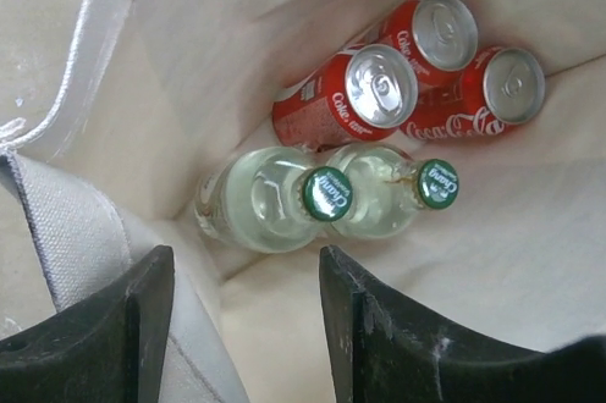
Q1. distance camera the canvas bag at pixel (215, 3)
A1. Close to 26.2 centimetres.

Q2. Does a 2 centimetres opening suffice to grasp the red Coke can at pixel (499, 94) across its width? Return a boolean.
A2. False

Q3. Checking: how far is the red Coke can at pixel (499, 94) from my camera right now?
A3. 34.1 centimetres.

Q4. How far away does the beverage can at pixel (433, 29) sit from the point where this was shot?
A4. That's 32.2 centimetres.

